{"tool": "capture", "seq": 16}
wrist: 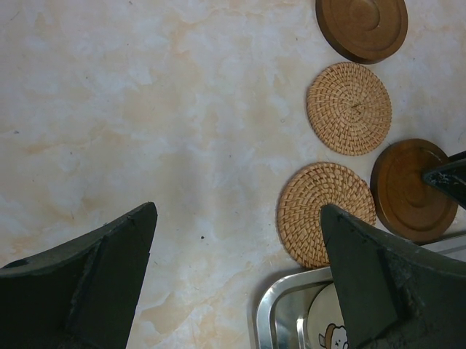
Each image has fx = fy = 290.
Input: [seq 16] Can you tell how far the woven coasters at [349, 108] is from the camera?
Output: Approximately 28.9 centimetres
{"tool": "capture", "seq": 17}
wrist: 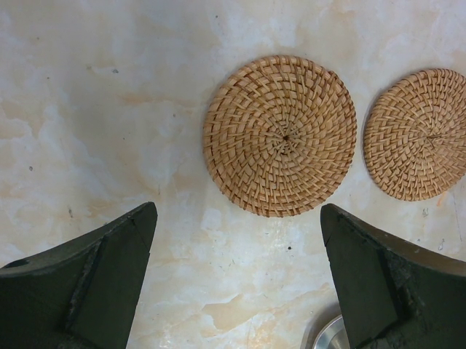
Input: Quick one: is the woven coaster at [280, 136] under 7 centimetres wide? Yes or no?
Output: No
